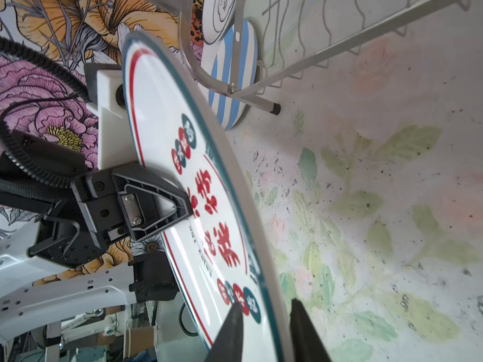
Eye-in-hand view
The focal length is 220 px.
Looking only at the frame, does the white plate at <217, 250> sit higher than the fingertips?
yes

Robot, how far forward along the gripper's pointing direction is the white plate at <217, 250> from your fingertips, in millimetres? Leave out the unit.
40

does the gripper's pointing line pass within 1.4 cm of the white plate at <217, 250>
no

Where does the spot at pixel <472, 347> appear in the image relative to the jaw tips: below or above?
below

